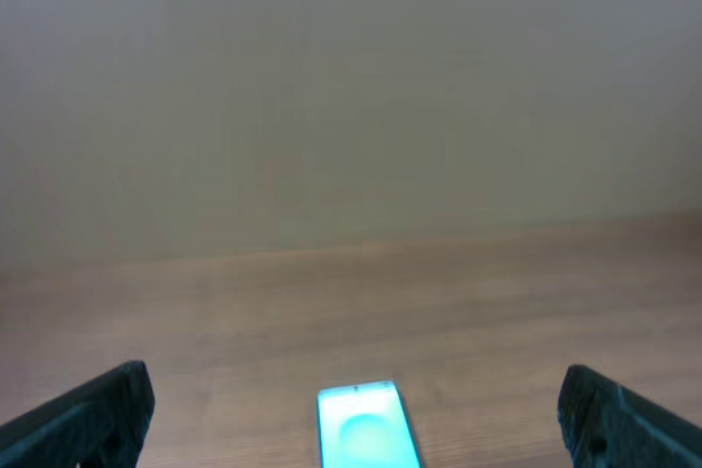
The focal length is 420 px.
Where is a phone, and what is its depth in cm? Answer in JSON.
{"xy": [367, 441], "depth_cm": 30.9}
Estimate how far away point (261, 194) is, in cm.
59.6
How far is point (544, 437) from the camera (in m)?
0.315
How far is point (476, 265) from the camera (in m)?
0.558
